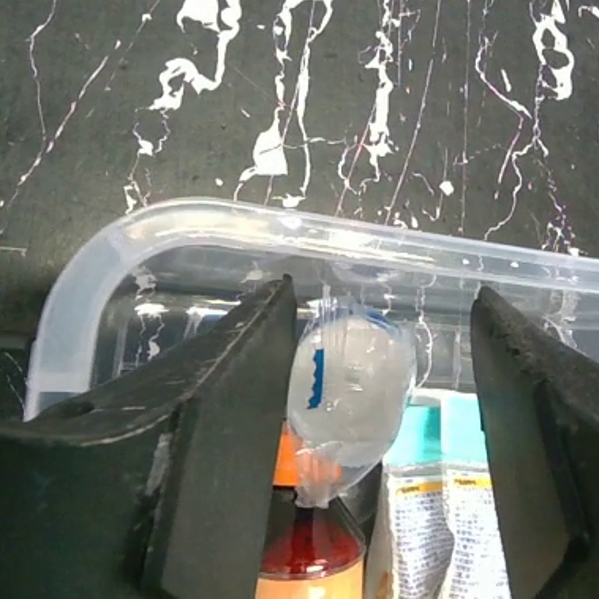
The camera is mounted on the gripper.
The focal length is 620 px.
The orange-cap bottle at (312, 558) sideways from the fingers: how far? A rough figure will do.
0.02 m to the left, more or less.
